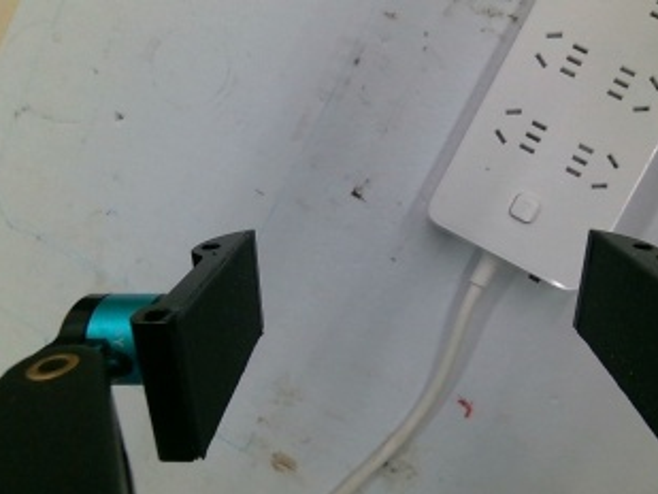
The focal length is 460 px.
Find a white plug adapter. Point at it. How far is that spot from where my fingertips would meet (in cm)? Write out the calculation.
Where the fingertips would meet: at (418, 286), depth ≈ 11.4 cm
White plug adapter: at (605, 58), depth ≈ 22.3 cm
Ahead = object depth − fingertip depth = 22.3 − 11.4 = 10.9 cm
Right of the fingertips ≈ 10.0 cm
Down from the fingertips ≈ -10.3 cm
Straight-line distance = √(ahead² + right² + down²) = √(10.9² + 10.0² + (-10.3)²) = 18.0 cm
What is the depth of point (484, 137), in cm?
22.9
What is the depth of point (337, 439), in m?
0.267
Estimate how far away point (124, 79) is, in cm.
27.9
